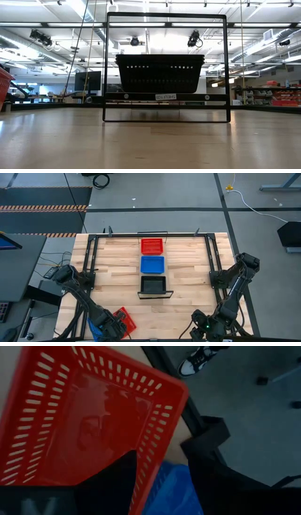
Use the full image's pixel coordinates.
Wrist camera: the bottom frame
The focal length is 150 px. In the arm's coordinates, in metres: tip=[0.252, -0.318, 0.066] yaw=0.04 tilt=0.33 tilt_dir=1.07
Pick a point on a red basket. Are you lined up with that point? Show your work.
Red basket: pixel (89, 426)
Spot straight below the gripper: (161, 454)
Offset right in the image ~ -0.067 m
Offset up in the image ~ 0.022 m
Image right, in the arm's axes = (cos(yaw), sin(yaw)) = (cos(0.04), sin(0.04)) = (0.999, 0.040)
Image up, in the arm's axes = (-sin(yaw), cos(yaw)) = (-0.040, 0.999)
Move = offset right * image right + offset up * image up = -0.067 * (0.999, 0.040) + 0.022 * (-0.040, 0.999) = (-0.068, 0.019) m
Target = tip + move = (0.252, -0.318) + (-0.068, 0.019) = (0.184, -0.299) m
Length of the move = sqrt((-0.068)**2 + 0.019**2) = 0.071 m
Lined up (within 0.02 m)? 0.071 >= 0.02, so no
